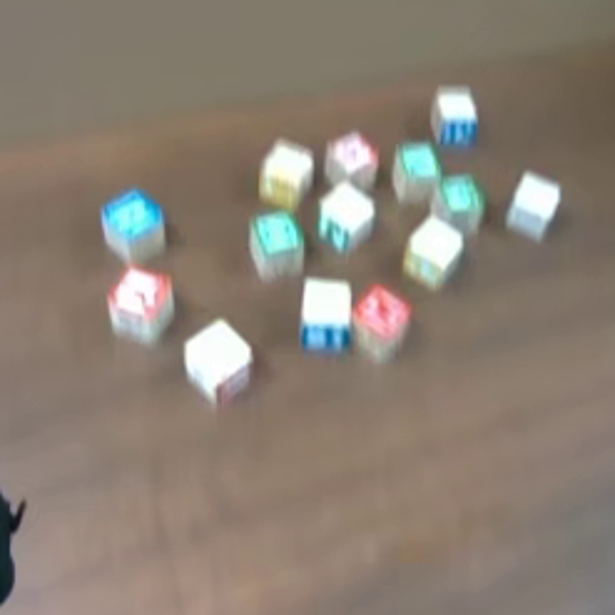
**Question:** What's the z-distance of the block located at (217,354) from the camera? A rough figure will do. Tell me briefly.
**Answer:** The block located at (217,354) sits 48cm from the camera.

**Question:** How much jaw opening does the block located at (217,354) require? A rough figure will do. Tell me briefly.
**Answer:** The breadth of the block located at (217,354) is about 4cm.

